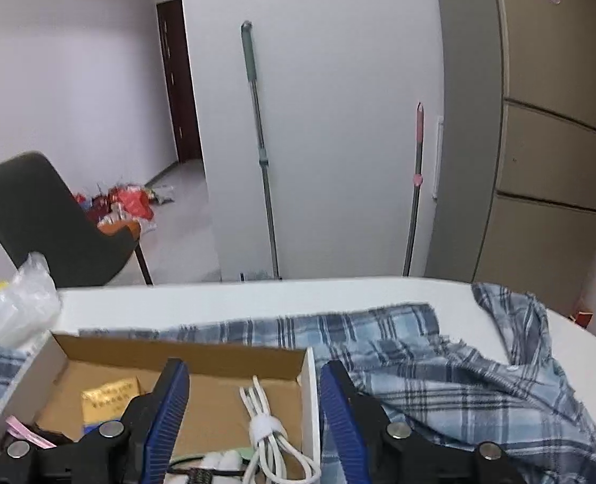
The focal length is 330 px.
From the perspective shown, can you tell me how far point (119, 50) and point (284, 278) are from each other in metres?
2.78

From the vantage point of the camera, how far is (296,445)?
199 millimetres

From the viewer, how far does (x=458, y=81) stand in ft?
3.04

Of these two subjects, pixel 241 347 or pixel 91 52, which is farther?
pixel 91 52

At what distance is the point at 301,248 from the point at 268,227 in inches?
6.71

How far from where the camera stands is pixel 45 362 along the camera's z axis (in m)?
0.21

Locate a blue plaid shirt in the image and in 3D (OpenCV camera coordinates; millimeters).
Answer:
(438, 390), at (110, 106, 212)

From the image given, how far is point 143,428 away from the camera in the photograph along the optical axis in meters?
0.07

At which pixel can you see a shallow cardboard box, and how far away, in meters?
(194, 355), 0.239 meters

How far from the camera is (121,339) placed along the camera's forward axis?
23.3cm

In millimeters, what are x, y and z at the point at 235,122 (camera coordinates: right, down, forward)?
(-229, -466, 1195)

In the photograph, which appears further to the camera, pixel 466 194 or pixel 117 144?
pixel 117 144

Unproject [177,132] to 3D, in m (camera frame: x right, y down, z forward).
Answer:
(-1.465, -1.420, 3.788)

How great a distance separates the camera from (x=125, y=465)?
5.5 centimetres

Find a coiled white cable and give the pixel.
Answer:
(274, 449)

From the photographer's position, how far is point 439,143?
46.81 inches

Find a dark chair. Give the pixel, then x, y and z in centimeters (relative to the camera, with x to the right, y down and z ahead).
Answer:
(56,224), at (-68.4, -7.1, 75.3)

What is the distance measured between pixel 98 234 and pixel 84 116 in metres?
1.87

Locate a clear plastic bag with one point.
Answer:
(13, 305)

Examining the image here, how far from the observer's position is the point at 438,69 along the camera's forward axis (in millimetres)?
1050

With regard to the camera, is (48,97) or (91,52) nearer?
(48,97)

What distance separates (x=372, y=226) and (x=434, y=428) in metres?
1.20

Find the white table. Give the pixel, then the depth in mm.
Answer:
(252, 300), 359 mm
